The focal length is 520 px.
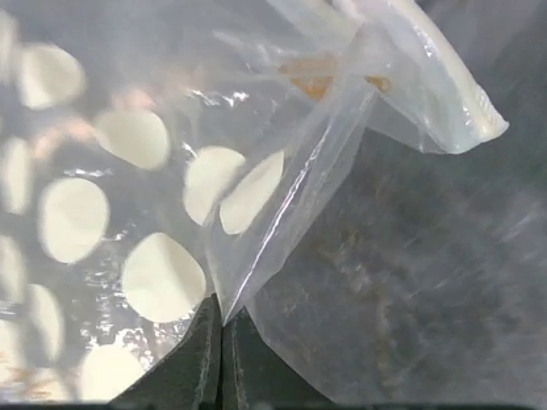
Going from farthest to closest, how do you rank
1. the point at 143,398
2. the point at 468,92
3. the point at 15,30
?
the point at 15,30, the point at 468,92, the point at 143,398

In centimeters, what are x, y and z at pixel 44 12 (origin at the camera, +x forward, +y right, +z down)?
(26.4, -11.9, -10.0)

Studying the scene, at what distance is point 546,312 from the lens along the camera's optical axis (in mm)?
275

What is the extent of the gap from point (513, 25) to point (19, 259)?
0.888 ft

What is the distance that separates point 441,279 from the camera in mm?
274

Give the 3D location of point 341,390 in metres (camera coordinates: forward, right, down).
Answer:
(0.274, 0.036, 0.100)

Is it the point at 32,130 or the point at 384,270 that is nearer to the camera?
the point at 32,130

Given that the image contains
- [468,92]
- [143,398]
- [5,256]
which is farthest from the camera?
[5,256]

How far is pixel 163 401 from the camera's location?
0.253 feet

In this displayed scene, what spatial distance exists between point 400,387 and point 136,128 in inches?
7.60

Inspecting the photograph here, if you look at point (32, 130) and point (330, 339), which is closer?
point (32, 130)

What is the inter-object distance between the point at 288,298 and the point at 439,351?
0.278 feet

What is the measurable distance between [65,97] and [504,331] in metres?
0.257

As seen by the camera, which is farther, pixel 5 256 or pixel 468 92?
pixel 5 256

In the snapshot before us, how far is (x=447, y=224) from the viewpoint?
0.274 meters

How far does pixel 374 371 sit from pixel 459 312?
0.054 meters

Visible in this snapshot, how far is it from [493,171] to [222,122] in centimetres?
14.0

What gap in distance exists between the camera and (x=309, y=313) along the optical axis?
0.273m

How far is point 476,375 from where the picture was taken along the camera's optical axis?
0.902 ft

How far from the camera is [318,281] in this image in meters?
0.273

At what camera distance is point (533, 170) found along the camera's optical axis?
0.899 ft

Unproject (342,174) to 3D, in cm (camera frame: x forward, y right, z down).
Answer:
(26.9, 3.5, -1.5)

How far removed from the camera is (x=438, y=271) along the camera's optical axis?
0.274 m
